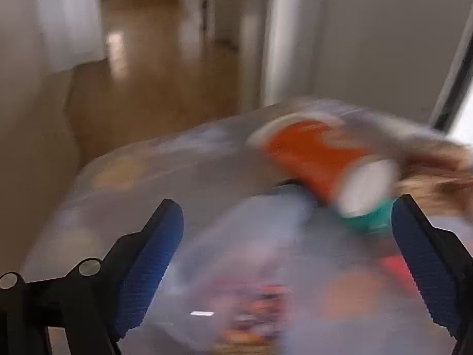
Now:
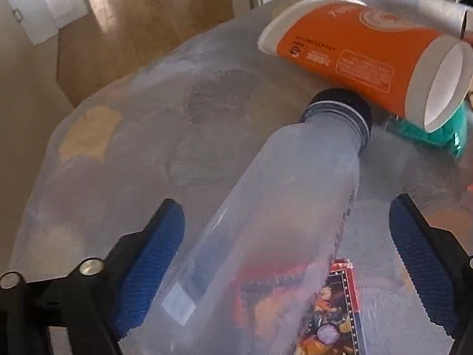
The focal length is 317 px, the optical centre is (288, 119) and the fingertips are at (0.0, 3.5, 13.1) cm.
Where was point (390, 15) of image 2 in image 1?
[344, 135]
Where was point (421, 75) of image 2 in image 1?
[349, 180]
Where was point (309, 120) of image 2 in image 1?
[273, 196]
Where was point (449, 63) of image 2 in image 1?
[371, 174]
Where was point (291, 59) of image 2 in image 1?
[272, 155]
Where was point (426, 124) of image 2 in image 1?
[350, 211]
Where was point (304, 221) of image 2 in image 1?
[258, 258]
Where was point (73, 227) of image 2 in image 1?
[98, 234]
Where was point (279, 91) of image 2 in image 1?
[259, 174]
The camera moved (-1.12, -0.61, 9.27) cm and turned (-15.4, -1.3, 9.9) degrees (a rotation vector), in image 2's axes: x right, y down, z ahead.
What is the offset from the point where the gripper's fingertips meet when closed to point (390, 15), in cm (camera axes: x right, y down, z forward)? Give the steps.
Match in image 1: (344, 135)
Lens distortion: too large to triangulate
Estimated depth ≈ 17.6 cm
Right of the camera ≈ 6.2 cm
Down from the camera ≈ -6.2 cm
Offset = (right, down, depth) - fingertips = (6.2, -6.2, 17.6) - (0.0, 3.5, 13.1) = (6.2, -9.7, 4.5) cm
Would the fingertips close on that exact spot? no
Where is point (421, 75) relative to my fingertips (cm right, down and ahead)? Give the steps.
Match in image 1: (349, 180)
Lens distortion: too large to triangulate
Estimated depth ≈ 14.0 cm
Right of the camera ≈ 6.3 cm
Down from the camera ≈ -2.1 cm
Offset = (right, down, depth) - fingertips = (6.3, -2.1, 14.0) - (0.0, 3.5, 13.1) = (6.3, -5.6, 0.9) cm
Would the fingertips close on that exact spot? no
